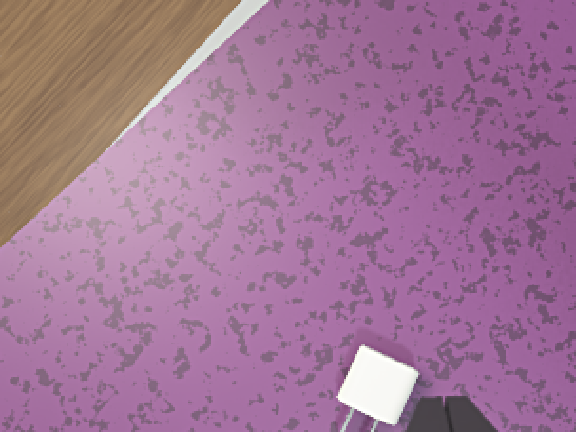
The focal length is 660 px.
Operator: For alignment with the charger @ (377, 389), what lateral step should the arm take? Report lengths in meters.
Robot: left: 0.014
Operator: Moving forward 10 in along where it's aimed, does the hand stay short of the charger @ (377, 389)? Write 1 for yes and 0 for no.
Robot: 0
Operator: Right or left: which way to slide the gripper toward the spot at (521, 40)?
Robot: right
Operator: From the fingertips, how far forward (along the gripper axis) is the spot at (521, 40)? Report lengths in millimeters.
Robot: 250
